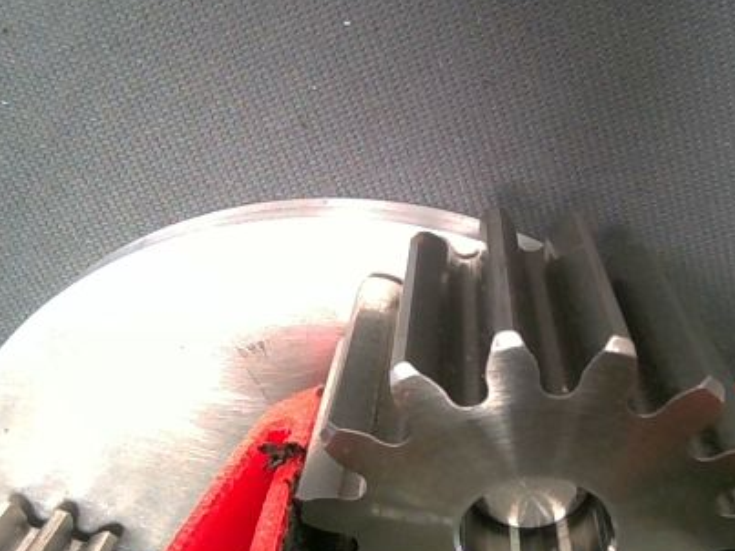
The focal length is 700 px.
### From the camera, how far is pixel (x=185, y=303)?
From the viewpoint of this photo, pixel (x=185, y=303) is 4 inches away.

### Depth reading at the larger gear at (x=546, y=426)?
The larger gear at (x=546, y=426) lies at roughly 3 inches from the camera.

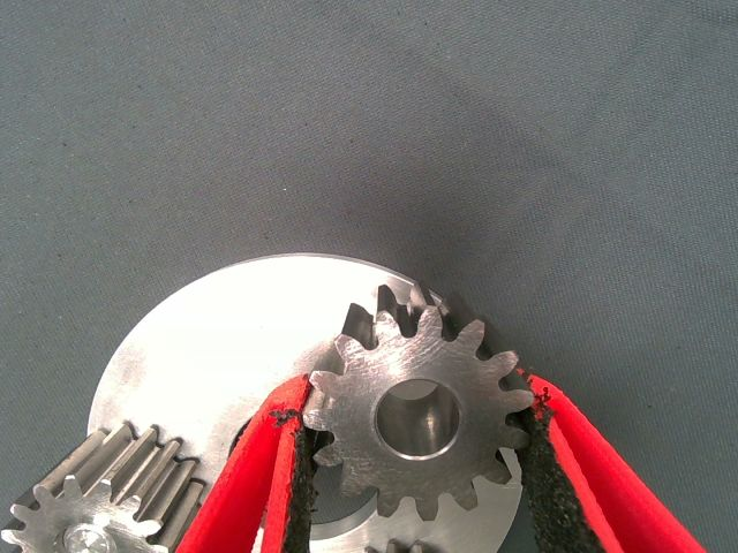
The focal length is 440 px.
### From the camera, how far is the plate at (x=219, y=346)?
From the viewpoint of this photo, the plate at (x=219, y=346) is 5 inches away.

### Depth reading at the smaller gear at (x=418, y=421)?
The smaller gear at (x=418, y=421) lies at roughly 3 inches from the camera.

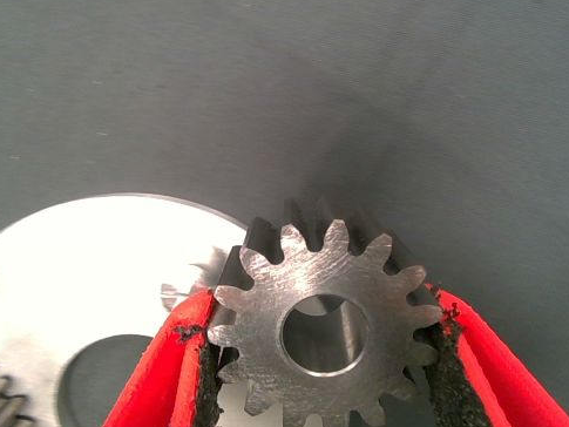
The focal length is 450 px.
### From the camera, how far is the plate at (x=53, y=284)?
From the viewpoint of this photo, the plate at (x=53, y=284) is 5 inches away.

### Depth reading at pixel (x=500, y=229)?
Pixel (x=500, y=229) lies at roughly 6 inches from the camera.

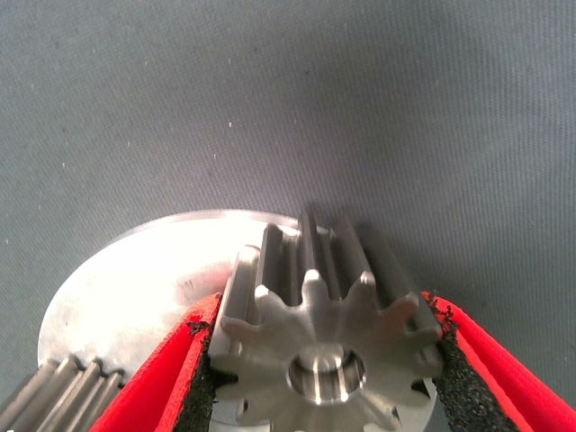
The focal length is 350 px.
### From the camera, how far is the larger gear at (x=328, y=338)?
From the viewpoint of this photo, the larger gear at (x=328, y=338) is 3 inches away.

### Depth reading at pixel (x=549, y=220)?
Pixel (x=549, y=220) lies at roughly 4 inches from the camera.

